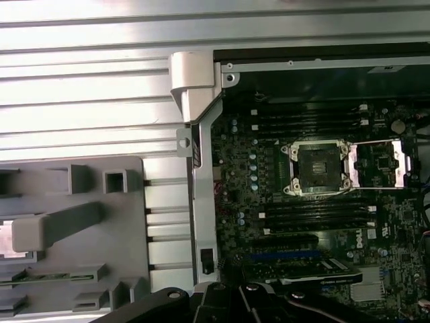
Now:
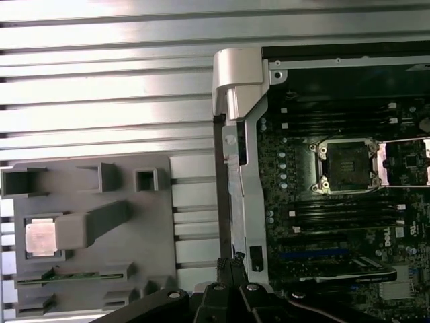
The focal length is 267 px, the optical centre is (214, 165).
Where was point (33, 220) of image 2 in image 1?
[4, 221]
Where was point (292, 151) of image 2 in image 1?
[263, 152]
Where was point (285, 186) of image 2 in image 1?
[256, 187]
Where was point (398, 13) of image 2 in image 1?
[371, 15]
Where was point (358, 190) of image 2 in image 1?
[330, 192]
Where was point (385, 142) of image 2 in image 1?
[356, 144]
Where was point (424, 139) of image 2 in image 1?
[393, 141]
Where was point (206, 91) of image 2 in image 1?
hidden
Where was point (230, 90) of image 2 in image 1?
[183, 93]
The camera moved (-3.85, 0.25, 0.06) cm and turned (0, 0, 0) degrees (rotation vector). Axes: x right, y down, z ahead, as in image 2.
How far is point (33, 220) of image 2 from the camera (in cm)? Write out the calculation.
In image 1: (4, 221)
Lens distortion: small
Corrected for the turn = (4, 221) rotated by (0, 0, 0) degrees = (4, 221)
Parallax in x = 4 - 33 = -29 px
Pixels from centre = 4 - 214 = -210 px
Depth = (focal length * move right - pixels from centre * move ahead) / parallax = (267 * (-3.85) - (-210) * 0.06) / (-29) = (-1027.95 - (-12.6)) / (-29) = -1015.35 / (-29) = 35.0 cm
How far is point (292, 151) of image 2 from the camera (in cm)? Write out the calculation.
In image 1: (263, 152)
Lens distortion: small
Corrected for the turn = (263, 152) rotated by (0, 0, 0) degrees = (263, 152)
Parallax in x = 263 - 292 = -29 px
Pixels from centre = 263 - 214 = 49 px
Depth = (focal length * move right - pixels from centre * move ahead) / parallax = (267 * (-3.85) - 49 * 0.06) / (-29) = (-1027.95 - 2.94) / (-29) = -1030.89 / (-29) = 35.5 cm
